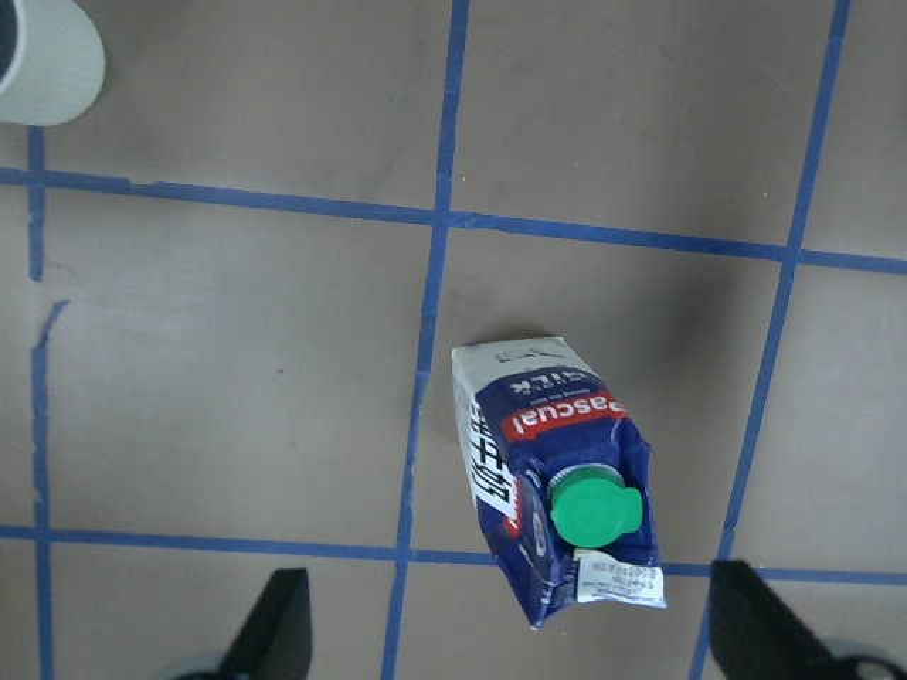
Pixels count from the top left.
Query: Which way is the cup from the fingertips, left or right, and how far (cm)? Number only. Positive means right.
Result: -20.9
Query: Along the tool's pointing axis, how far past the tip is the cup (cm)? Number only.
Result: 17.7
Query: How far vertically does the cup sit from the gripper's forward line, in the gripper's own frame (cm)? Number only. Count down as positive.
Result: -18.0
